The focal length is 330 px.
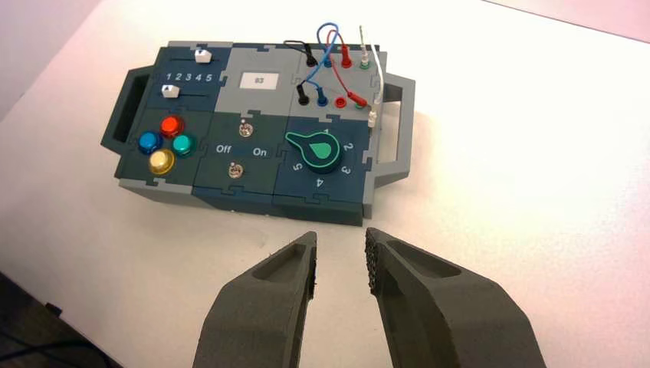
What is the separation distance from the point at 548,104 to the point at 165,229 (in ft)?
1.851

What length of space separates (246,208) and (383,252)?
0.321 metres

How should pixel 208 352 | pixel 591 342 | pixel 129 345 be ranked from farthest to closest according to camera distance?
pixel 129 345, pixel 591 342, pixel 208 352

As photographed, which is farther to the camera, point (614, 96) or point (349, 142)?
point (614, 96)

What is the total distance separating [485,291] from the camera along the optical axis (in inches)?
3.07

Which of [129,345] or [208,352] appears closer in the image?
[208,352]

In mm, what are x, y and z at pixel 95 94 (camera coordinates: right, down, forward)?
(-394, -160, 566)

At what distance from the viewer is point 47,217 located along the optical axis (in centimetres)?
50.4

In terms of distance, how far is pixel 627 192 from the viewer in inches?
15.57

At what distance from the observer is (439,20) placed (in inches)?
20.12

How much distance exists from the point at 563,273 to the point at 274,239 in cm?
35.4

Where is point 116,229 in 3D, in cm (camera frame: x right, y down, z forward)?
(-30.2, 6.5, 47.9)

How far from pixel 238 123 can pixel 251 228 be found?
0.469ft

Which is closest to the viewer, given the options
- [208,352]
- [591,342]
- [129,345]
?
[208,352]

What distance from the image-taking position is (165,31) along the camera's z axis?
0.588 m

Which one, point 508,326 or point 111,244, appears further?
point 111,244

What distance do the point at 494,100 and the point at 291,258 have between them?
45.9 cm

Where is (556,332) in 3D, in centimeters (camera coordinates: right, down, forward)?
(26.4, 16.4, 36.0)

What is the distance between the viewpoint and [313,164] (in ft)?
1.144

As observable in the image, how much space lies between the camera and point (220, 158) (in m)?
0.391

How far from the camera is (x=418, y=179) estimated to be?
43.8 centimetres

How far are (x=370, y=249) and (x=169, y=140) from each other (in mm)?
362

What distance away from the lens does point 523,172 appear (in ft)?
1.381
